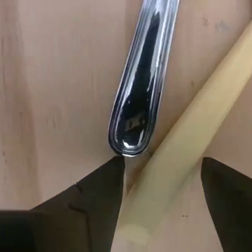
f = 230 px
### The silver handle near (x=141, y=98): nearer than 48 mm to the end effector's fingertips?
yes

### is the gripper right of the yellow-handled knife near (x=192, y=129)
no

